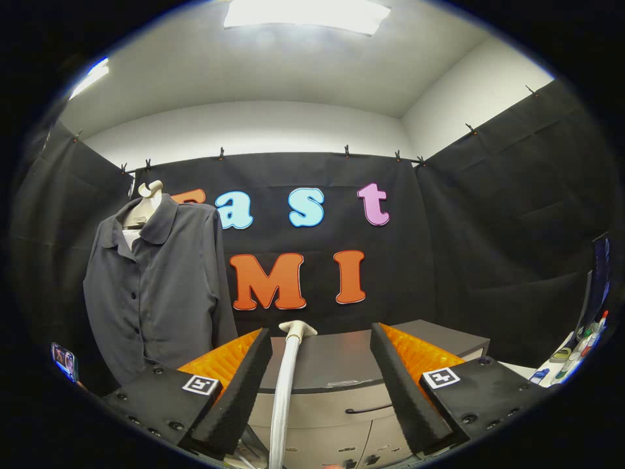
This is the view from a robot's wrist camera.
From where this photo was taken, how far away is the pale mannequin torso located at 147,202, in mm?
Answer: Depth: 446 mm.
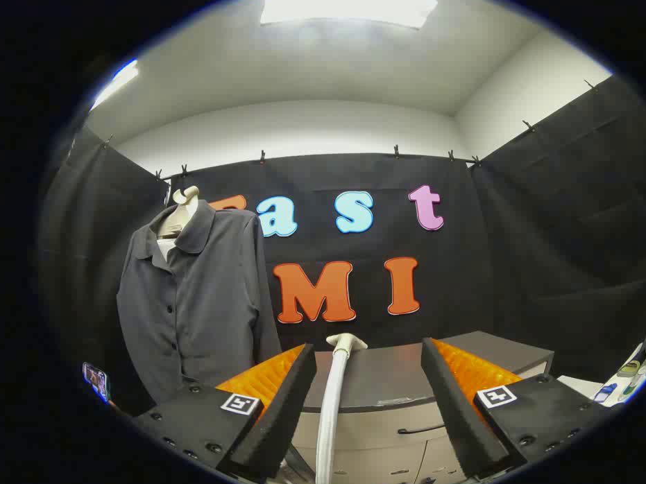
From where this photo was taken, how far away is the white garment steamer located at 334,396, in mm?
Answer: Depth: 280 mm.
